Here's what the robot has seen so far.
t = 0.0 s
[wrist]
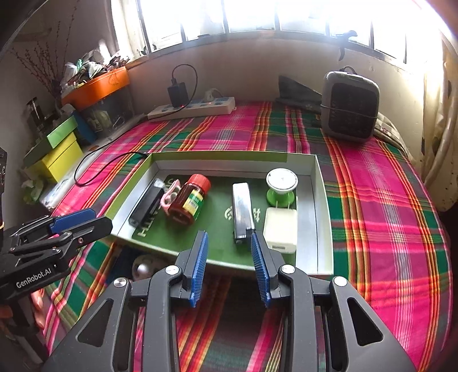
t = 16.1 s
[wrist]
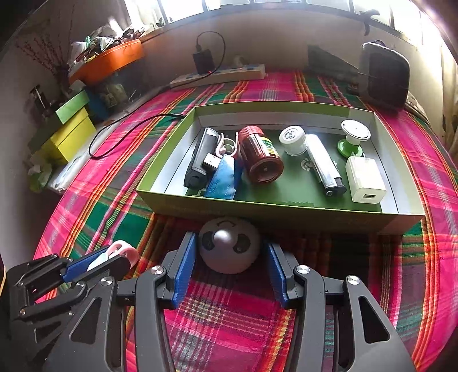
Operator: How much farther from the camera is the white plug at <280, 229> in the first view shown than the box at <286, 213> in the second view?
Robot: 5 cm
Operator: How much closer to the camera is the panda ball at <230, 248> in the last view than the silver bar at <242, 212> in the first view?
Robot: 8 cm
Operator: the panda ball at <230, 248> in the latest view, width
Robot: about 4 cm
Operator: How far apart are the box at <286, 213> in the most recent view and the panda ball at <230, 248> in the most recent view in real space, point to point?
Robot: about 4 cm
